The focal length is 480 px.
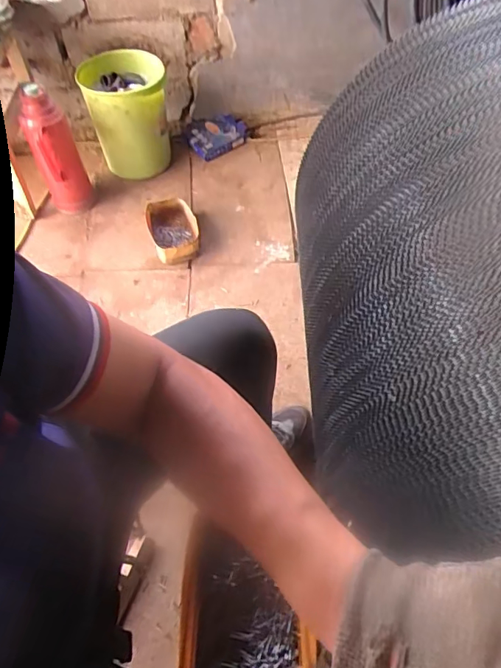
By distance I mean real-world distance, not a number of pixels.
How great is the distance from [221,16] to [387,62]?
856mm

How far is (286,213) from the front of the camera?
1345 millimetres

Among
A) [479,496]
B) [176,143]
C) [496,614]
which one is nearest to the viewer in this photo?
[496,614]

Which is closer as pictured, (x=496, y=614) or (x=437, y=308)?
(x=496, y=614)

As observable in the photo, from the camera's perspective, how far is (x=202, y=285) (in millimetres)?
1208

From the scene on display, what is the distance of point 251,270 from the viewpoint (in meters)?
1.230

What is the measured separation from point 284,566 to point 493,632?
0.390 feet

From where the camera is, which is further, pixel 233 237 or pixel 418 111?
pixel 233 237

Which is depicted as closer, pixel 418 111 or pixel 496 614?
pixel 496 614

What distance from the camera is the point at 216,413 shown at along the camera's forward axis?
37.0 centimetres

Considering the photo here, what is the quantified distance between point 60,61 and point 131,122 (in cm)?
28.9

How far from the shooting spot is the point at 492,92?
51.1cm

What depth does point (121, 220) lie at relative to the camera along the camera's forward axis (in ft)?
4.281

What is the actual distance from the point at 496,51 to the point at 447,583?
21.49 inches

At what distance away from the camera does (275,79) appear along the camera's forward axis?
1.465m

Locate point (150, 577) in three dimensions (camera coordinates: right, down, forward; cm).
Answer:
(-17.5, 42.6, 84.4)

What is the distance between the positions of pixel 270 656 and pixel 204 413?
0.270 meters

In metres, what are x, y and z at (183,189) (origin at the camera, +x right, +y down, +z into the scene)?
(-0.193, -0.419, 1.397)

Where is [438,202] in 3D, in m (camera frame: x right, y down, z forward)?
(0.189, -0.133, 0.486)

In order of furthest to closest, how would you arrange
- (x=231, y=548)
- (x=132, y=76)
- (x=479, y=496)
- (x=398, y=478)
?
(x=132, y=76)
(x=231, y=548)
(x=398, y=478)
(x=479, y=496)

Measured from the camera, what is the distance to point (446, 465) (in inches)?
14.87

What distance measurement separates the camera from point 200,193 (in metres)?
1.381

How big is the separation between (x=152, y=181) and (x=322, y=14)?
0.649 m
